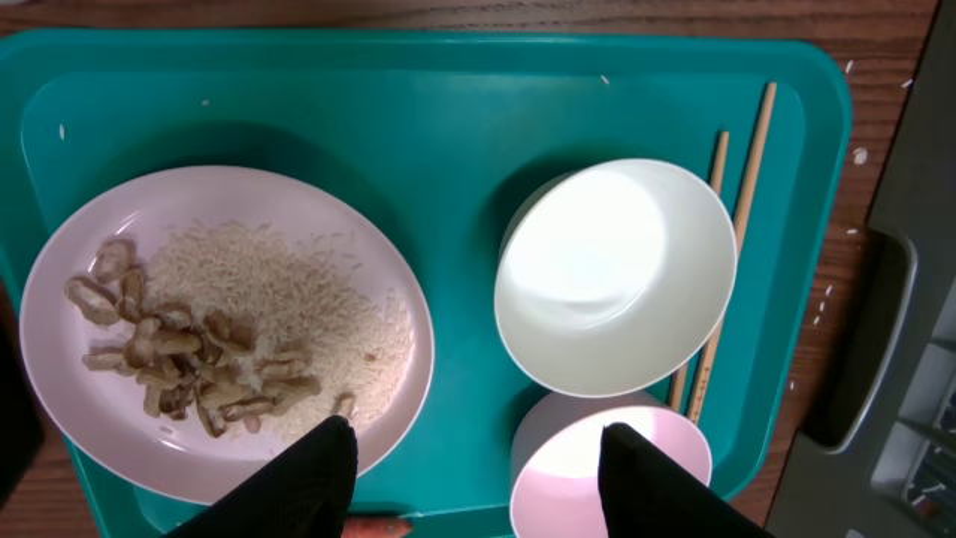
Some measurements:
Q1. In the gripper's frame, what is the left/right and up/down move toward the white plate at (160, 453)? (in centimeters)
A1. left by 17.1 centimeters; down by 12.9 centimeters

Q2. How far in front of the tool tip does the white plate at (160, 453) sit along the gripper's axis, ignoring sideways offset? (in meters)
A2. 0.117 meters

